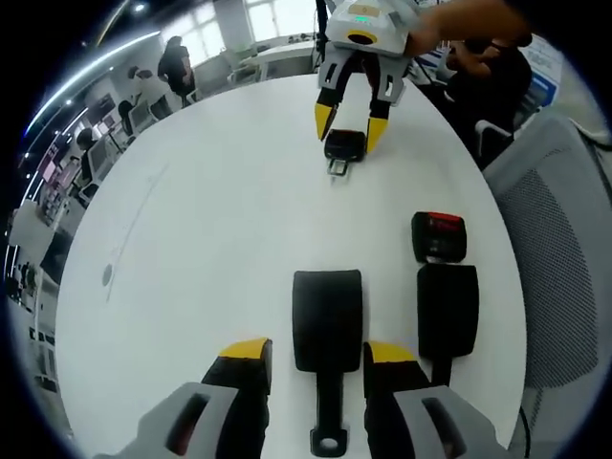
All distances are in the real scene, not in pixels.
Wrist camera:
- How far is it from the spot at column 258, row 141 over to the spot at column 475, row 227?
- The distance from the spot at column 258, row 141 to the spot at column 475, row 227 is 326 millimetres.
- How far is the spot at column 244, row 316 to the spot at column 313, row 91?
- The distance separating the spot at column 244, row 316 and the spot at column 313, row 91 is roughly 475 millimetres.
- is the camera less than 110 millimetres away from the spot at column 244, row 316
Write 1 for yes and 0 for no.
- 0
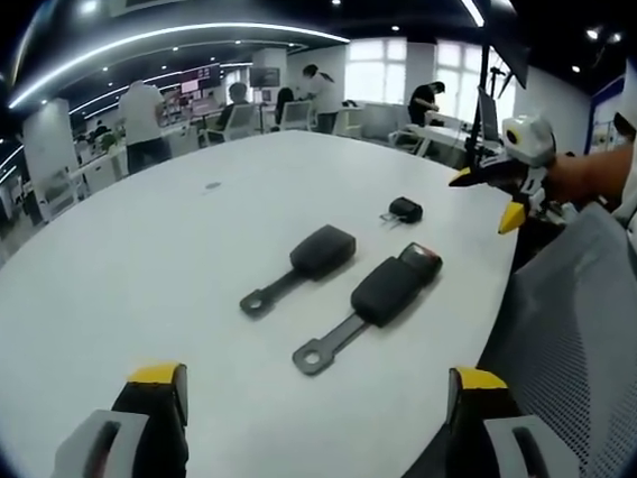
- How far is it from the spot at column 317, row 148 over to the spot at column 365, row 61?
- The distance from the spot at column 317, row 148 to the spot at column 365, row 61 is 4529 millimetres.
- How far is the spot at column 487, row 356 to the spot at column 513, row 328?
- The distance separating the spot at column 487, row 356 and the spot at column 513, row 328 is roughly 70 millimetres.
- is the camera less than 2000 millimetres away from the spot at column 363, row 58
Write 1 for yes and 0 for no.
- 0
